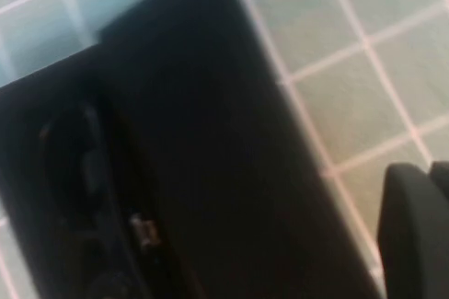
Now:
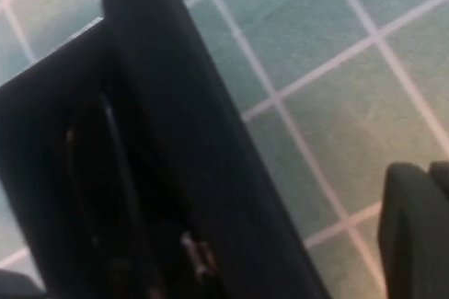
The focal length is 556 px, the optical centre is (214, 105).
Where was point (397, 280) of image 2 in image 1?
on the gripper
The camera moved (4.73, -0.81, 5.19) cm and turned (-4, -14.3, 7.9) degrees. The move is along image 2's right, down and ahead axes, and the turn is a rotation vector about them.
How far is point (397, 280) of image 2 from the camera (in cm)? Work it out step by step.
Match in image 1: it moves with the camera, so can't triangulate
Estimated depth ≈ 10.8 cm
